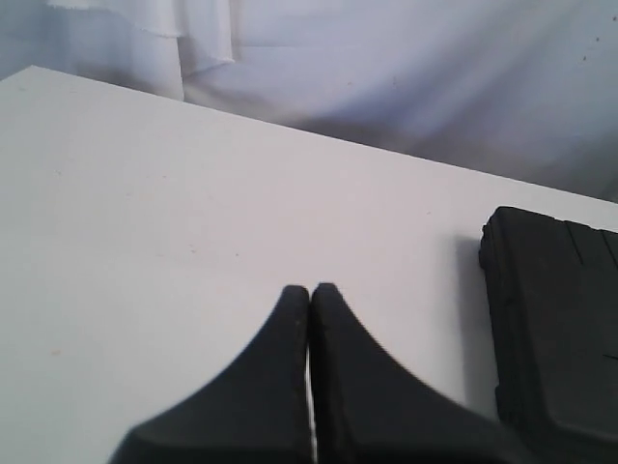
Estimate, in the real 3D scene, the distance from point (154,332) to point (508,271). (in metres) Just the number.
0.32
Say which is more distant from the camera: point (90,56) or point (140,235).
point (90,56)
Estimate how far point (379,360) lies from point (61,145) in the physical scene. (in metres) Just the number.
0.59
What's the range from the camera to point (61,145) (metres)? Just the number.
0.58
